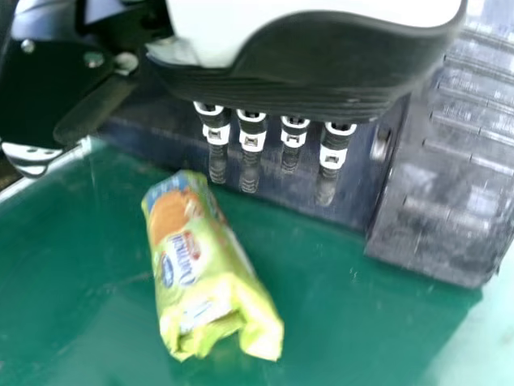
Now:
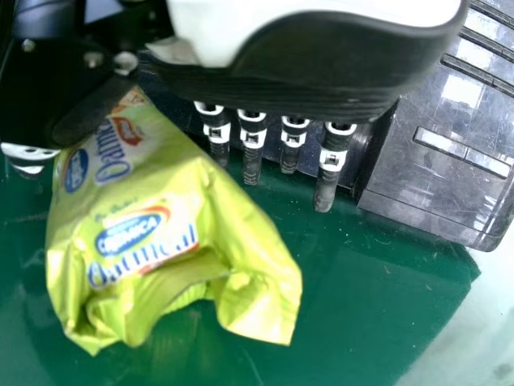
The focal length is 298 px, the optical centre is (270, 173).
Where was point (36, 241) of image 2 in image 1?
[142, 296]
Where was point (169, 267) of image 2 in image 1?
[217, 321]
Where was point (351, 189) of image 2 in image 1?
[364, 236]
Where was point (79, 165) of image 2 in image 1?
[168, 269]
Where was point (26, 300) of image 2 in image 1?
[141, 333]
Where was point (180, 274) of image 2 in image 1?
[222, 325]
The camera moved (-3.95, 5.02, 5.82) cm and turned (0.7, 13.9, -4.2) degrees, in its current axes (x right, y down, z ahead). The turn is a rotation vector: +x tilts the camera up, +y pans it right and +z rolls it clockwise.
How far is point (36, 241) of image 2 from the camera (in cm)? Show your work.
Same point in image 1: (142, 296)
Lens distortion: too large to triangulate
Estimated depth ≈ 9.3 cm
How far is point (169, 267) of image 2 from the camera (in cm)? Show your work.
Same point in image 1: (217, 321)
Lens distortion: too large to triangulate
Estimated depth ≈ 6.5 cm
